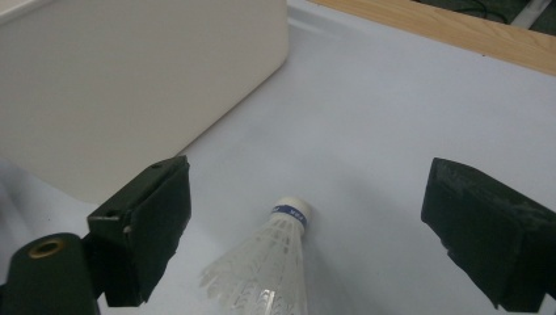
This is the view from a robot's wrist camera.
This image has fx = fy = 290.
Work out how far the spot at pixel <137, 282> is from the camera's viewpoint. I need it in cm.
6.4 centimetres
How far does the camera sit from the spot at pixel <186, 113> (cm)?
22.6 centimetres
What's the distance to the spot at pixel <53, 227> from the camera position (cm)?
22.7 centimetres
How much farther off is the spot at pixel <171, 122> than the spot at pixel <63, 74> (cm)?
7.3 centimetres
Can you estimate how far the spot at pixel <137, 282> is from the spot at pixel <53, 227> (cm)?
22.2 centimetres
